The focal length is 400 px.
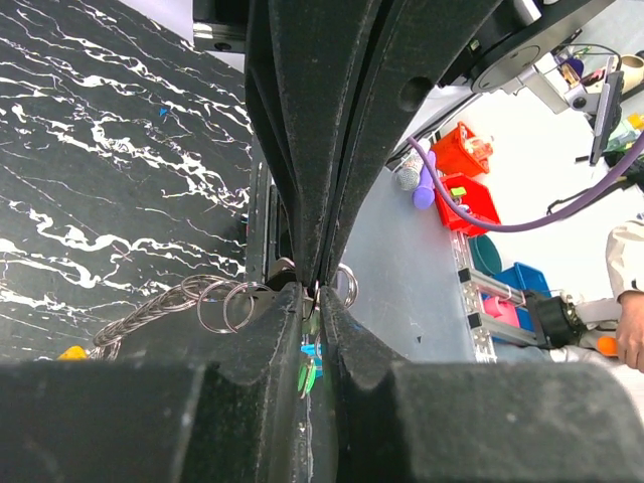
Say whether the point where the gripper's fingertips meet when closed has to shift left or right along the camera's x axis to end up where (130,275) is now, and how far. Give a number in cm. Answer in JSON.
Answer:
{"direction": "left", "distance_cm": 19.8}

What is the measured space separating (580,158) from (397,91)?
8.710 ft

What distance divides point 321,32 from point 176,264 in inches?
16.60

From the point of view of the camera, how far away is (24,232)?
0.376 metres

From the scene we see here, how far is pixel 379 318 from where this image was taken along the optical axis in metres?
0.660

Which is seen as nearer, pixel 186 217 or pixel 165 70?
pixel 186 217

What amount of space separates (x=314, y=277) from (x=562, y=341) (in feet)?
3.436

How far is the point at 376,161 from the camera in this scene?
4.47 inches

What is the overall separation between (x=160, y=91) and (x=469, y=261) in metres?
0.755

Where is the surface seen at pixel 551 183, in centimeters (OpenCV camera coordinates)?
(143.9, -37.1, 236.8)

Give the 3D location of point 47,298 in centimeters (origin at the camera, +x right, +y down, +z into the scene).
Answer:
(-25.1, 5.0, 36.6)

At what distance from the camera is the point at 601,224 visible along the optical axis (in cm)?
212.0

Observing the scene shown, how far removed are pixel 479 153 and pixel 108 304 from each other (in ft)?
8.706

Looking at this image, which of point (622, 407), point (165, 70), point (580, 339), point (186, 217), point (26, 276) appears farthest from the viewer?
point (580, 339)

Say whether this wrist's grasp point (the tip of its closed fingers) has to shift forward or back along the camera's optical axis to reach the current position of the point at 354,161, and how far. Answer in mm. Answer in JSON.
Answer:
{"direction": "back", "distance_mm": 37}

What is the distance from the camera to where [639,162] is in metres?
2.050

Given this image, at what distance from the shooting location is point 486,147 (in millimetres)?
2611

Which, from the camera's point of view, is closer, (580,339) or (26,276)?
(26,276)

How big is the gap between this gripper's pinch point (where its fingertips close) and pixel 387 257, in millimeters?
613

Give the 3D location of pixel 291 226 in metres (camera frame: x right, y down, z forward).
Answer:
(-0.008, -0.006, 0.140)

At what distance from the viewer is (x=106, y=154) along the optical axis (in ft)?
1.524

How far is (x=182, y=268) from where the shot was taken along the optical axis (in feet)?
1.537

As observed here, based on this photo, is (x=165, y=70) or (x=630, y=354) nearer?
(x=165, y=70)

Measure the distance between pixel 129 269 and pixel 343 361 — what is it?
40.6 cm

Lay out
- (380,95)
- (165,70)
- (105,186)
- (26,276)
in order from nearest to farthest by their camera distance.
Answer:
(380,95) → (26,276) → (105,186) → (165,70)

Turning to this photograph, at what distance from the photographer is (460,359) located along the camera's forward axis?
0.764 m

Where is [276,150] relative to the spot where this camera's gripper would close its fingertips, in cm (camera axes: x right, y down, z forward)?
(-1.2, -5.2, -0.8)
